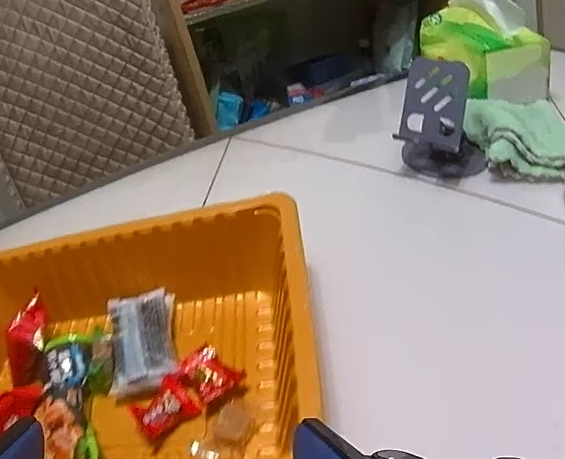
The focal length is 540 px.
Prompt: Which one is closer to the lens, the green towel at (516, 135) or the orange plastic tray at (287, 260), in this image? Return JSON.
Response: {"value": "orange plastic tray"}

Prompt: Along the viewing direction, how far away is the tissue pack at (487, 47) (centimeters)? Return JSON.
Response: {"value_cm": 52.2}

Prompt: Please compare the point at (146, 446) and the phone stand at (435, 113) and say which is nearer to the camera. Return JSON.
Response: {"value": "point at (146, 446)"}

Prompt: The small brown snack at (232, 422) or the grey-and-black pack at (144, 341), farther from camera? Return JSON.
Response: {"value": "grey-and-black pack"}

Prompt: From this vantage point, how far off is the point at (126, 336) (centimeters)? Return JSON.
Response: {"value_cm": 35.7}

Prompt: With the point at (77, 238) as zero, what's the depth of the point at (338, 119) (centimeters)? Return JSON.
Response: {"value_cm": 22.3}

